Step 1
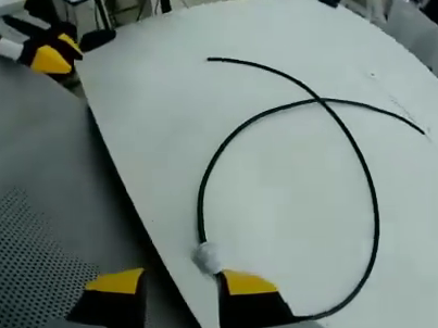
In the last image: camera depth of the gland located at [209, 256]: 0.212 meters
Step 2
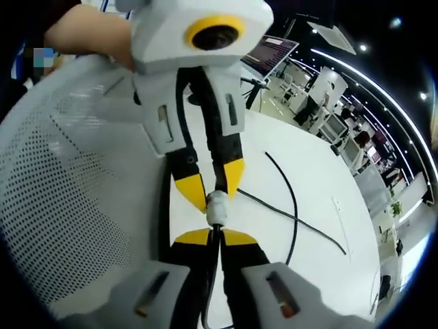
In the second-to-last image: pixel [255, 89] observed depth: 0.366 meters
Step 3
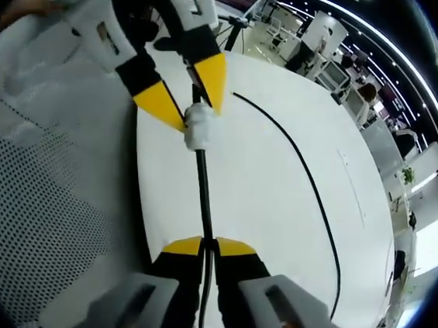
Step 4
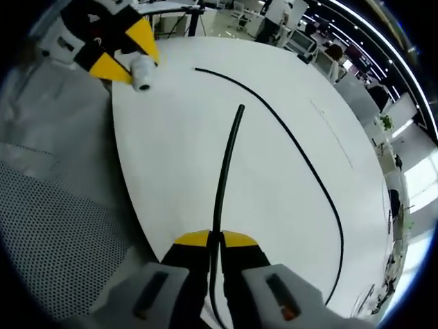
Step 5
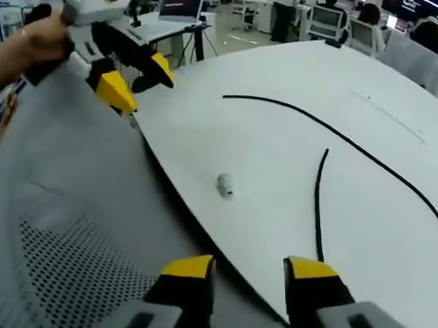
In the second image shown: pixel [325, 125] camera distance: 2.030 meters
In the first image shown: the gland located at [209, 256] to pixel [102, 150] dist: 0.223 meters
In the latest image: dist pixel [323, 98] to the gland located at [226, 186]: 0.368 meters
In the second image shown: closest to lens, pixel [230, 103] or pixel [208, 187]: Pixel [230, 103]
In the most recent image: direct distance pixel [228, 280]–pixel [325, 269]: 0.174 meters
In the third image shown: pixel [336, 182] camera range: 0.356 meters
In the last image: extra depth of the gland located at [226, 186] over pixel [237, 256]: 0.072 meters
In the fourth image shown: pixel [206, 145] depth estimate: 0.232 meters
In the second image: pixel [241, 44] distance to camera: 0.063 meters
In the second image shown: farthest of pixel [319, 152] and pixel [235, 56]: Pixel [319, 152]
